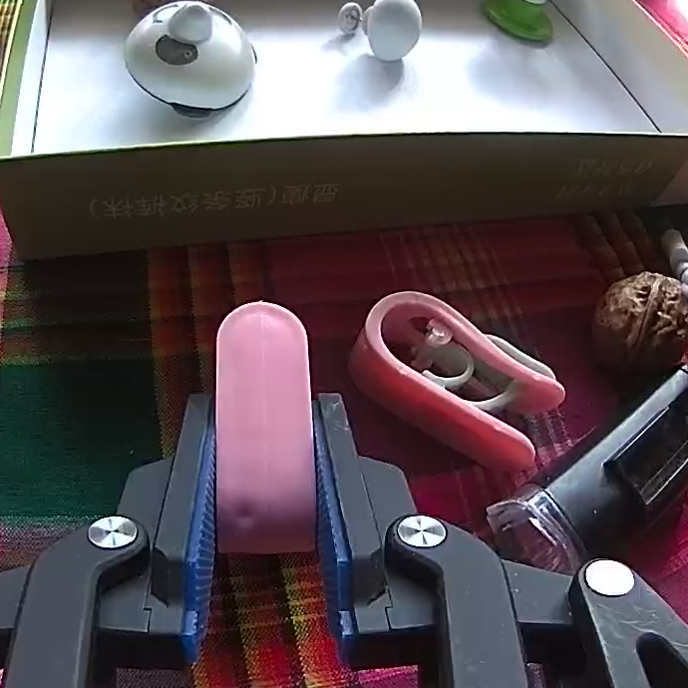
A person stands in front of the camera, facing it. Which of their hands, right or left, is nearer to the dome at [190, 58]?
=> right
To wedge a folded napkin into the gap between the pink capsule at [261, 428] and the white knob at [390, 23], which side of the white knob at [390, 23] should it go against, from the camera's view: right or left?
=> left
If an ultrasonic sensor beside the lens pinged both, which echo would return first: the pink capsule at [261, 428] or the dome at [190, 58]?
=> the pink capsule
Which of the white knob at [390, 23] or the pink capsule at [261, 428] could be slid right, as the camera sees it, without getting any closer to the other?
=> the white knob
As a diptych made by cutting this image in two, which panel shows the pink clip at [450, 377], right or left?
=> right
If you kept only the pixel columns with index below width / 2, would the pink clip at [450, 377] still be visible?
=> no
